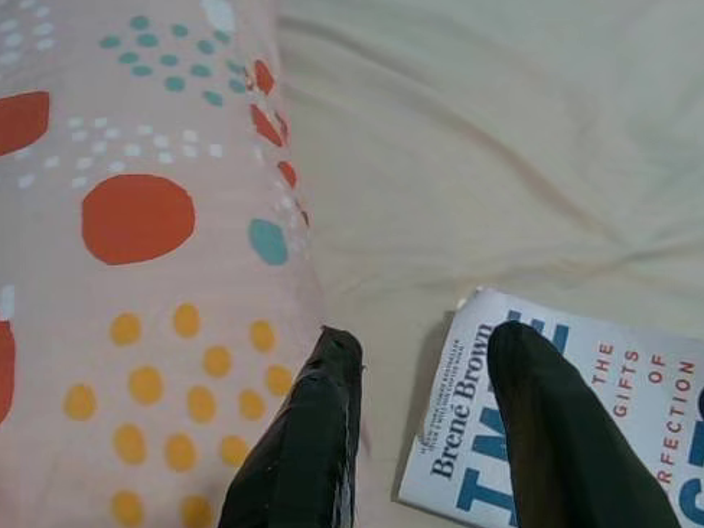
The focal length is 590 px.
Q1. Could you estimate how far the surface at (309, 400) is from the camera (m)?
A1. About 0.080 m

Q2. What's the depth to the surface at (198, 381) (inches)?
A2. About 10.1 in

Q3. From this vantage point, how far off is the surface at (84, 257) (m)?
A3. About 0.278 m

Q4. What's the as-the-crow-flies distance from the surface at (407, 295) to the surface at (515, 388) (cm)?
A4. About 34.5 cm

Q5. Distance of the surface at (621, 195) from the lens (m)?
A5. About 0.489 m

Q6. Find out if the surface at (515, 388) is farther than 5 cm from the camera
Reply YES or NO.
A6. YES

